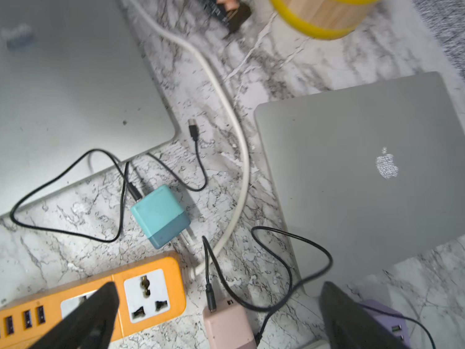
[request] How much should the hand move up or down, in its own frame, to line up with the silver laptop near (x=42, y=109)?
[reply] 5.3 centimeters up
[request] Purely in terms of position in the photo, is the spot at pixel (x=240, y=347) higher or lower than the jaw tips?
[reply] Lower
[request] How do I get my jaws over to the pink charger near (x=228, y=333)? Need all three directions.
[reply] 0.6 centimeters right; 11.7 centimeters down; 5.1 centimeters forward
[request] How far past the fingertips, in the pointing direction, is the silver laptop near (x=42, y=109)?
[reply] 15.0 centimeters
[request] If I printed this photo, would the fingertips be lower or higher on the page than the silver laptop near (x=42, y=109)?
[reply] Lower
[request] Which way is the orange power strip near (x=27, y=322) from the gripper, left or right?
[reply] Left
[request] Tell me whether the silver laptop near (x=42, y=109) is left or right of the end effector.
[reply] Left
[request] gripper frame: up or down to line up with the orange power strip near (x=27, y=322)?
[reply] Down
